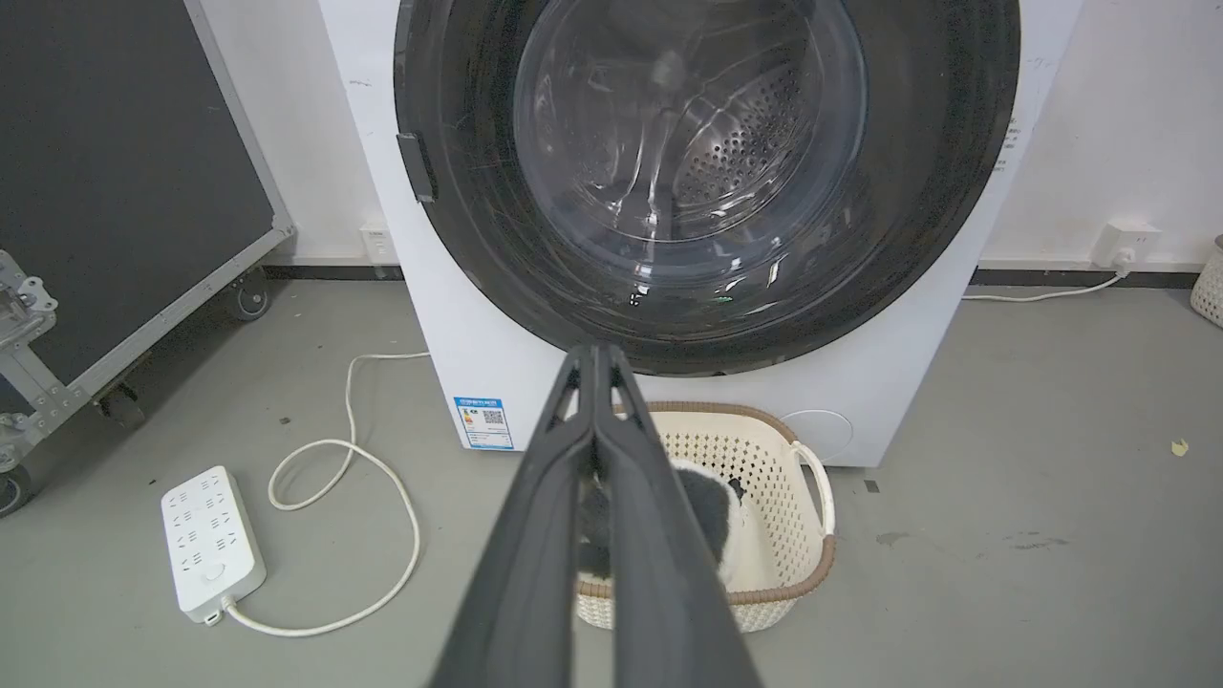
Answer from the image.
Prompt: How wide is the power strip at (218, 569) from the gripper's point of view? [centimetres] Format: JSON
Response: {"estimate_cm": 10.7}

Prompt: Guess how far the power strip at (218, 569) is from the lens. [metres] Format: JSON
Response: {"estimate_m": 0.576}

